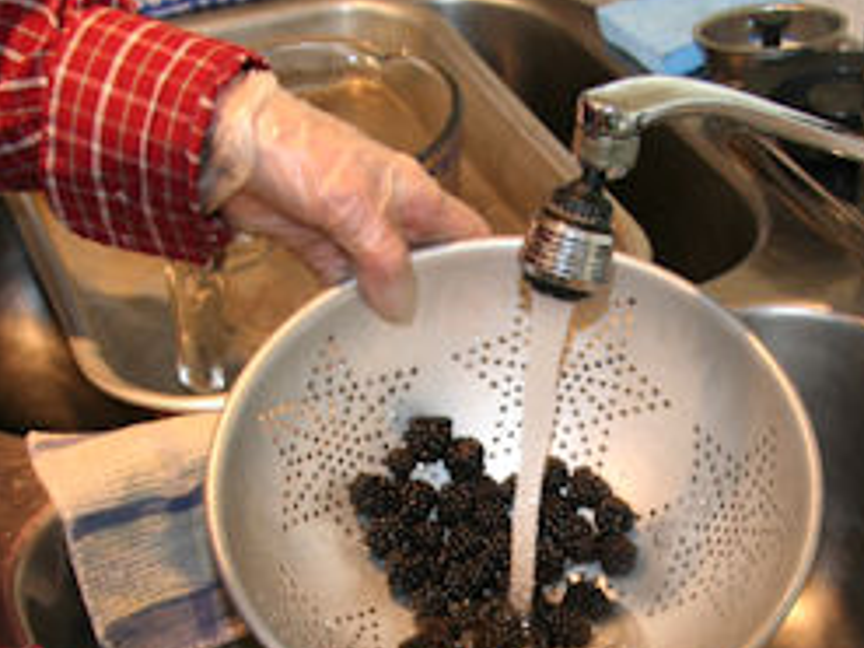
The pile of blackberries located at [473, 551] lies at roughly 105.7 centimeters from the camera.
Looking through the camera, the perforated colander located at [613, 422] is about 109.0 centimeters away.
